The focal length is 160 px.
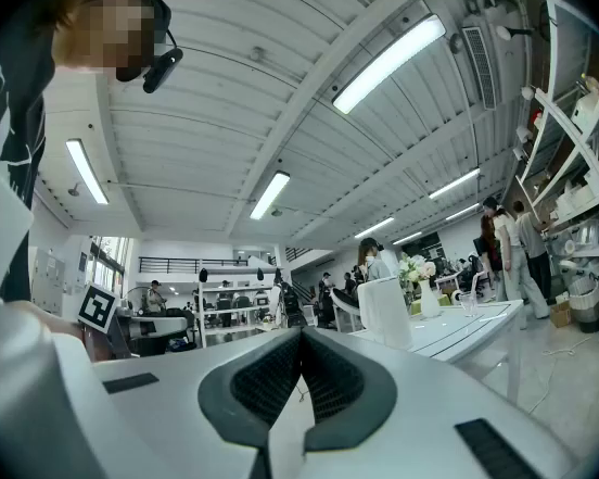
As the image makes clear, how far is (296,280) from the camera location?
5921 mm

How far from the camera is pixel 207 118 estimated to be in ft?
4.821

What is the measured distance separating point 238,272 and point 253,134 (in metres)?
2.777

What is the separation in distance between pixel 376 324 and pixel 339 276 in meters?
4.870

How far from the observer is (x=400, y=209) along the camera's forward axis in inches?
163.72

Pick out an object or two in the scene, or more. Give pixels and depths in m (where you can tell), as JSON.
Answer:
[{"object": "kettle", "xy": [382, 309], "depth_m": 0.480}, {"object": "table", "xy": [473, 330]}]

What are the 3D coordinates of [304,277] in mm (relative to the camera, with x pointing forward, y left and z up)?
(5837, -177, -1382)

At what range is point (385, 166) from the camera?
2.591 metres

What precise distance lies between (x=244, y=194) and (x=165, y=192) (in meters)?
1.407

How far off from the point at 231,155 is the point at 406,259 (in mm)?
2312

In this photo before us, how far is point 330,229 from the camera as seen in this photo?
487.5 centimetres

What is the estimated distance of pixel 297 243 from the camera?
16.069 feet

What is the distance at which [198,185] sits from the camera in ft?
7.788

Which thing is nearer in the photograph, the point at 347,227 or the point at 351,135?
the point at 351,135

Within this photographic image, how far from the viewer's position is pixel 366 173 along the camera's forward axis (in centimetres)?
275.0

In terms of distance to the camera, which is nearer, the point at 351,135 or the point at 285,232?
the point at 351,135

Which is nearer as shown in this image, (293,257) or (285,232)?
(285,232)

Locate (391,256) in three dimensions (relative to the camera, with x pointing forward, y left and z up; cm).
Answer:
(547.5, -333.6, -61.2)
